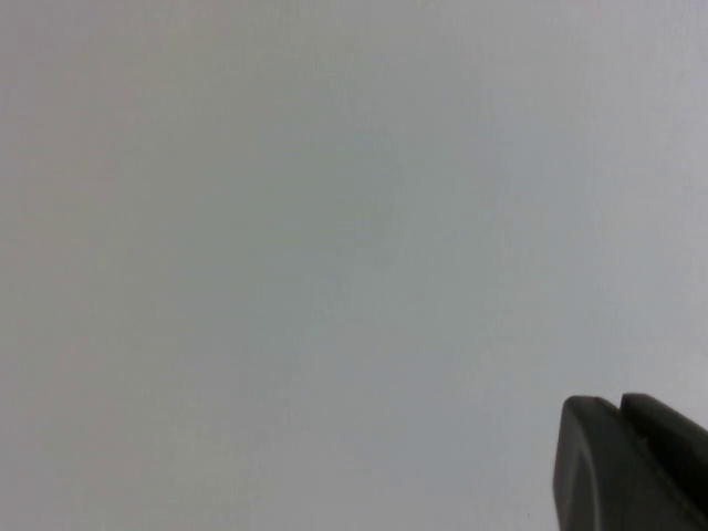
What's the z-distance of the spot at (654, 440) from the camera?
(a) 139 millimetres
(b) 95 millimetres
b
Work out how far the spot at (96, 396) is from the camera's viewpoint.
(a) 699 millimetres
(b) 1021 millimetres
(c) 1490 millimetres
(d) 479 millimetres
d
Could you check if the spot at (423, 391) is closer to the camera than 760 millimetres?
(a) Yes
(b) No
a
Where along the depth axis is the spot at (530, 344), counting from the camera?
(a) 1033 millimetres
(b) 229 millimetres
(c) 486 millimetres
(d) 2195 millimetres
c
